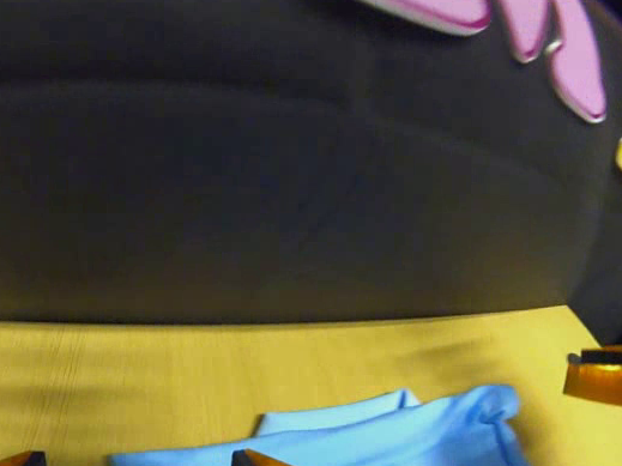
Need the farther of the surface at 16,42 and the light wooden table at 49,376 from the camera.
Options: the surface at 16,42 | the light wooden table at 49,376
the light wooden table at 49,376

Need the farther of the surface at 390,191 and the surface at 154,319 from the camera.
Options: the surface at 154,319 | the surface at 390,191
the surface at 154,319

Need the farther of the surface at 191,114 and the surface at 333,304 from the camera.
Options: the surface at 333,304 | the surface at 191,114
the surface at 333,304

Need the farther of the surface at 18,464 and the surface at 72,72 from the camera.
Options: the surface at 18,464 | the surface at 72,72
the surface at 72,72

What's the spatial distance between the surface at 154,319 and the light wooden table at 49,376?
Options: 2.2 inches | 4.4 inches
4.4 inches

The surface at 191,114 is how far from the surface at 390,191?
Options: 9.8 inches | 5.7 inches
5.7 inches

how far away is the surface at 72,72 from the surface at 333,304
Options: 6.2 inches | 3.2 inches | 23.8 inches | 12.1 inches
12.1 inches

